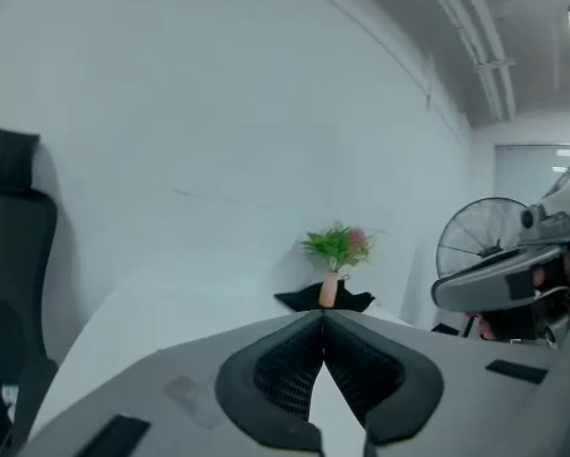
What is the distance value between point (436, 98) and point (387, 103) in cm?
75.9

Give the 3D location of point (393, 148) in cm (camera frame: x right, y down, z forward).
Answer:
(56.8, -43.3, 82.4)

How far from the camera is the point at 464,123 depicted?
128.2 cm

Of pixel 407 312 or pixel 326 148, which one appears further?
pixel 407 312

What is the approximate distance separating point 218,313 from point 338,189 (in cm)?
60.8

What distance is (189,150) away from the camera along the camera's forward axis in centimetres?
49.0

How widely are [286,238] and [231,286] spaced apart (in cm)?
24.6

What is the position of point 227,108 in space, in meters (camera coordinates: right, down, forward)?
(-0.186, -0.363, 0.507)

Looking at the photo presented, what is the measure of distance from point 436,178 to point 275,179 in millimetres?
1266

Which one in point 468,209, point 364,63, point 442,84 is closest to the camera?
point 364,63

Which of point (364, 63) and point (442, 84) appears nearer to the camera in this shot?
point (364, 63)

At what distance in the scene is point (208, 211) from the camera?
0.539 meters

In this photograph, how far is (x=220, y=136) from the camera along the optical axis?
1.695 ft

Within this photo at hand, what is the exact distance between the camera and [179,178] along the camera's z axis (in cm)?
49.3

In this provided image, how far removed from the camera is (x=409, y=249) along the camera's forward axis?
1.028m

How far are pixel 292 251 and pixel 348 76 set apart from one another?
2.616ft

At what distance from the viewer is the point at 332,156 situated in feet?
2.242

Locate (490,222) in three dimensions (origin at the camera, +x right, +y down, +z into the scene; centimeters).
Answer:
(128.4, -2.1, 74.0)

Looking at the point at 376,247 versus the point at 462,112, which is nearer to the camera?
the point at 376,247

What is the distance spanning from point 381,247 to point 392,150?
52.9cm

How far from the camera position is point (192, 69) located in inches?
17.17

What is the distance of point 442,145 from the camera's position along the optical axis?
3.498 feet

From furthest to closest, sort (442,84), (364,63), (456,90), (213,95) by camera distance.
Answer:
(456,90) > (442,84) > (364,63) > (213,95)
